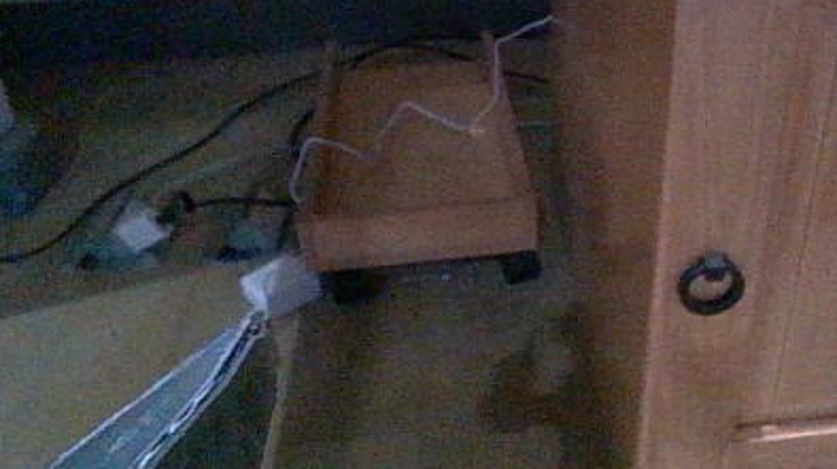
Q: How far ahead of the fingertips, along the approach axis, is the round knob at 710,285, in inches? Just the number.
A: 12.9
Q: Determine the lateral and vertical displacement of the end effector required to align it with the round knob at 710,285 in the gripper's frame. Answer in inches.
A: 3.6 right / 9.9 down
